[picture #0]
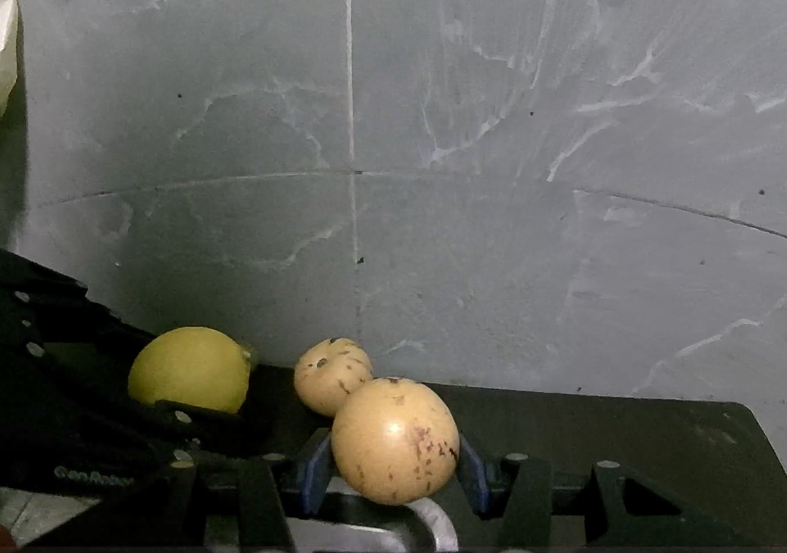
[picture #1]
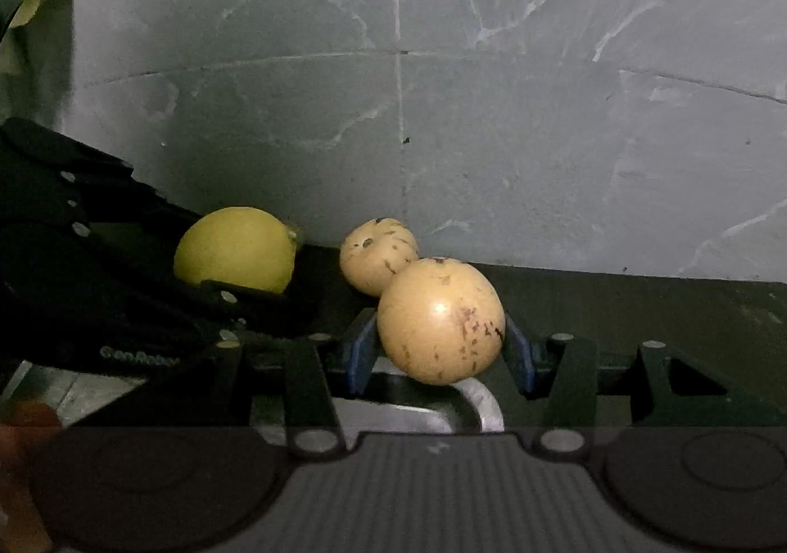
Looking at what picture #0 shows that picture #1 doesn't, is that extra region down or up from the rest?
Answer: Up.
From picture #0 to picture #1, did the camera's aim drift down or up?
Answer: Down.
